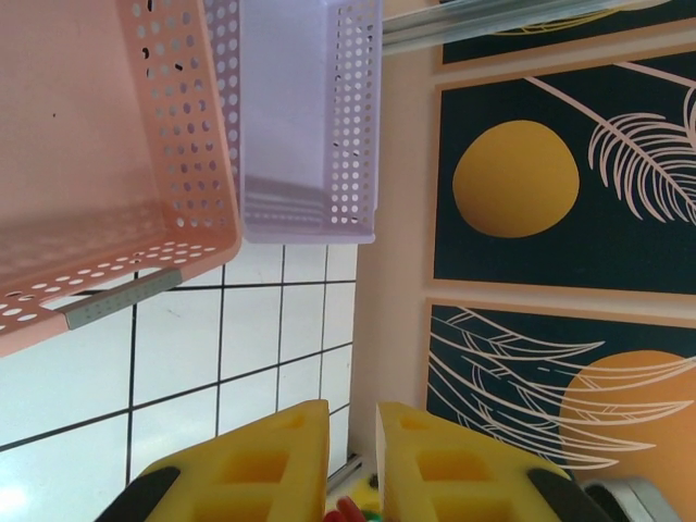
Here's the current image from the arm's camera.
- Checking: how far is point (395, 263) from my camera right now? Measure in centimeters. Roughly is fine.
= 73
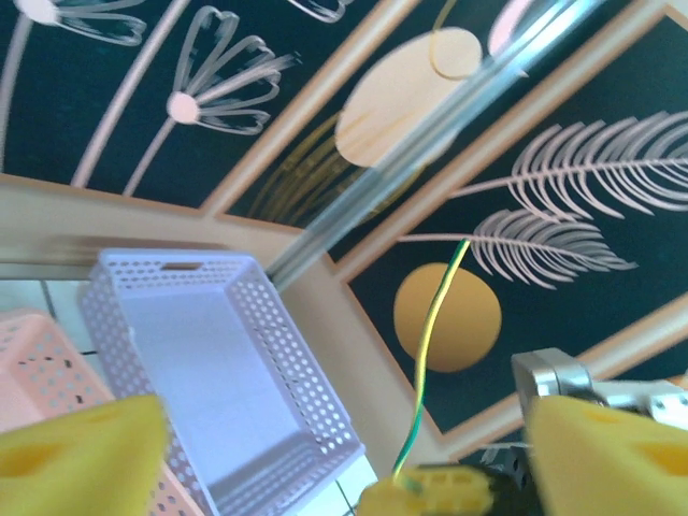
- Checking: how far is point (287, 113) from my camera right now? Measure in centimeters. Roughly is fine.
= 52
